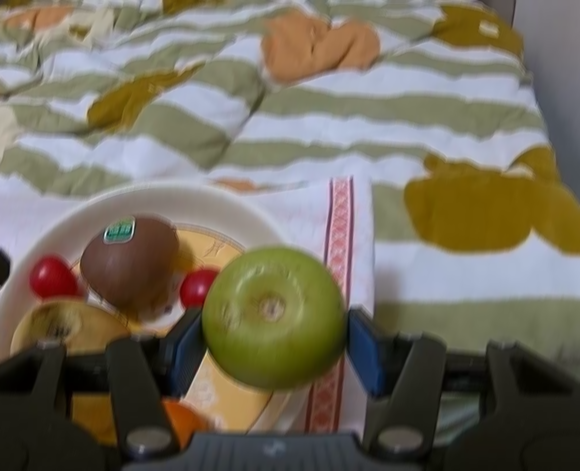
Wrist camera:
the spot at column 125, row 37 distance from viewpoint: 86 centimetres
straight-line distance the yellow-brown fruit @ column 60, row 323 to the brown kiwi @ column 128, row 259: 6 centimetres
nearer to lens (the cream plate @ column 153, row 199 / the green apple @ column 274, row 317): The green apple
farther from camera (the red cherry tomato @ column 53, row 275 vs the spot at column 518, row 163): The spot at column 518, row 163
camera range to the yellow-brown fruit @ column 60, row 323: 18 centimetres
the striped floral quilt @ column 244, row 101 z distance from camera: 66 centimetres
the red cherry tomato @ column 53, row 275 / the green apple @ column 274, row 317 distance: 18 centimetres
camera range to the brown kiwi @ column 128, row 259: 23 centimetres
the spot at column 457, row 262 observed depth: 39 centimetres
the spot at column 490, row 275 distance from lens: 37 centimetres
